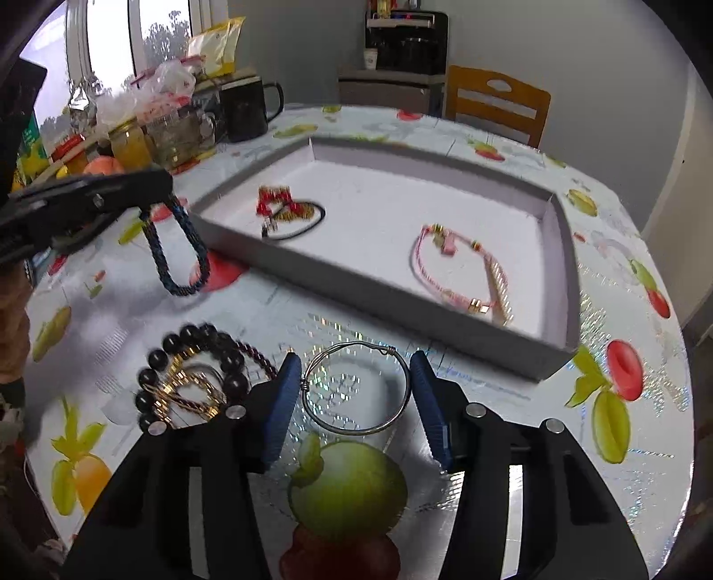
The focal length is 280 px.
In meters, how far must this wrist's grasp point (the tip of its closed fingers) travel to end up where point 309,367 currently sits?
0.028

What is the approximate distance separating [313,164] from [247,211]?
117 mm

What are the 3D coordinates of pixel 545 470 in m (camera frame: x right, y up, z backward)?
(0.052, -0.048, -0.048)

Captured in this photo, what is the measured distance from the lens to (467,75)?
0.742 meters

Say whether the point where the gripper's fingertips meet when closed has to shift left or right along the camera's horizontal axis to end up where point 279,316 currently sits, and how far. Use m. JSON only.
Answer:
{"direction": "left", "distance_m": 0.047}

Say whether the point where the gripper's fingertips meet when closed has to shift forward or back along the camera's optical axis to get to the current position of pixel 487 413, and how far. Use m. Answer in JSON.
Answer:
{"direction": "back", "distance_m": 0.056}

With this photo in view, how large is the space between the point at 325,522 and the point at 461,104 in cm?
121.0

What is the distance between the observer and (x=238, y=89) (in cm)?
34.2

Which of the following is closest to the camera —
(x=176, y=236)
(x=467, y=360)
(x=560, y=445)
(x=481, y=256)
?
(x=560, y=445)

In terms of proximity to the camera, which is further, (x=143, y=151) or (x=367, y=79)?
(x=367, y=79)

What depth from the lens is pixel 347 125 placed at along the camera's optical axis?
441 millimetres

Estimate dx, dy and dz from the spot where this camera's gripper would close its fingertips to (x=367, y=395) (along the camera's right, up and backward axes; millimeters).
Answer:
(7, -16, -5)

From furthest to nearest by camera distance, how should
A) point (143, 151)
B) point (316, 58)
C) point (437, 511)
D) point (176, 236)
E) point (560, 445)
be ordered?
point (316, 58), point (143, 151), point (176, 236), point (437, 511), point (560, 445)

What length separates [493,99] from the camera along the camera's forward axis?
2.489ft

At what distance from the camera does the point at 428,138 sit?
389mm

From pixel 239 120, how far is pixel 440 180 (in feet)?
1.205

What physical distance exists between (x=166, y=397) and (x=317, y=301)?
11.3 cm

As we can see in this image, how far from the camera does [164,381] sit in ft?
0.432

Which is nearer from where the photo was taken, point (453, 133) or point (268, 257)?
point (268, 257)

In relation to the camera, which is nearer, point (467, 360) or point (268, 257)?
point (467, 360)

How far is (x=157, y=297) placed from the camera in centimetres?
18.2

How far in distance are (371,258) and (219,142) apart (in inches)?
18.05

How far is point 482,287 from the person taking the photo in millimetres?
176

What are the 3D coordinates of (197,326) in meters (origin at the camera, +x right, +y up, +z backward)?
(-0.105, -0.023, -0.164)

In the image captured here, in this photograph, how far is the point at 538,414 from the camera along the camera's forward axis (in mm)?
117

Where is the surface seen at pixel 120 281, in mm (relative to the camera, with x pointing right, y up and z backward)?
(-225, 11, -196)

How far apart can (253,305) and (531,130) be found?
44.89 inches
